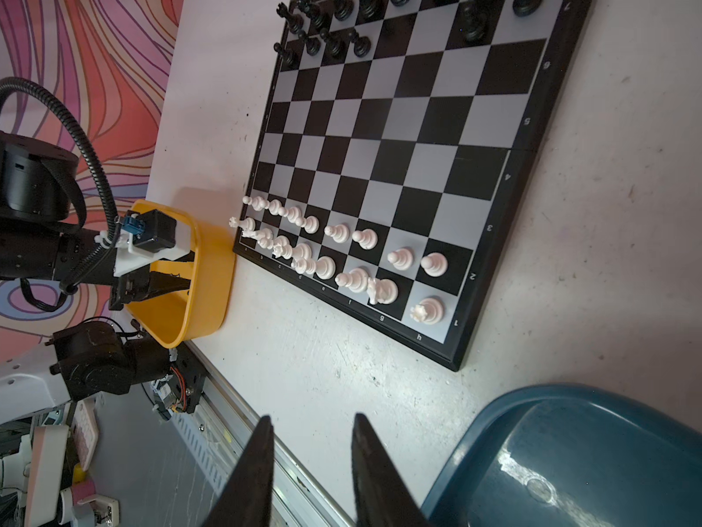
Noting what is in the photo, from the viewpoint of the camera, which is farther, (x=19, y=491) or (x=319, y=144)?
(x=19, y=491)

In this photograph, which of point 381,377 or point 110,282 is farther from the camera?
point 110,282

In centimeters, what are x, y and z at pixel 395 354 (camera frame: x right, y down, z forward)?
(3.5, 7.2, 25.6)

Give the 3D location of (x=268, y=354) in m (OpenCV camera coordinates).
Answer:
(-0.099, 0.101, 0.338)

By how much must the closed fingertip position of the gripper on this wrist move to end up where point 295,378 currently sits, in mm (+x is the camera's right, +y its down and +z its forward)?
(-46, 66, 220)

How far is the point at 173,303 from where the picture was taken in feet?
1.49

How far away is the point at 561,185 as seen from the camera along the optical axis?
8.17 inches

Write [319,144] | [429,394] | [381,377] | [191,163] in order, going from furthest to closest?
[191,163] > [319,144] > [381,377] > [429,394]

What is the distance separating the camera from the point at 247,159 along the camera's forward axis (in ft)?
1.25

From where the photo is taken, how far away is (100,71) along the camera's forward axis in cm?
49.3

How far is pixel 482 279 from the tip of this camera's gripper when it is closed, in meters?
0.16

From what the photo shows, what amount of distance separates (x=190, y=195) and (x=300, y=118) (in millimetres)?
262

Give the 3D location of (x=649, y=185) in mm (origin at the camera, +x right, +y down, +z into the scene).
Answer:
(161, -40, 188)

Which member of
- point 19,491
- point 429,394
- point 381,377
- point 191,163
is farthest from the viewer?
point 19,491

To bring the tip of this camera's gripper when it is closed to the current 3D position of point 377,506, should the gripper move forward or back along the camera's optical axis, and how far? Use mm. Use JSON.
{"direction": "back", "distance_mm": 31}

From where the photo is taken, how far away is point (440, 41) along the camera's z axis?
0.24m

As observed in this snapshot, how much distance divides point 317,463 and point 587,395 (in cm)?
24.0

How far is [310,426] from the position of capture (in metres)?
0.30

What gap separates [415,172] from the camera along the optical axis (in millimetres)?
241

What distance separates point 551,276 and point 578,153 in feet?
0.24

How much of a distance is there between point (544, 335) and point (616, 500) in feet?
0.27

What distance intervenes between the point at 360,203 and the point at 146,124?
1.926ft

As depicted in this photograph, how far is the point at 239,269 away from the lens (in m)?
0.38

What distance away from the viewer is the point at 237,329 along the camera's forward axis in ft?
1.22

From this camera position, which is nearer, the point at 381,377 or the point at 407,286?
the point at 407,286

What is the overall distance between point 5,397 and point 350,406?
0.39 meters

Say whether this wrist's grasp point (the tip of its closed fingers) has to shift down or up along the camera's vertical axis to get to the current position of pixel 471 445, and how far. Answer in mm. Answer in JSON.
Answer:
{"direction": "down", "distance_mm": 37}
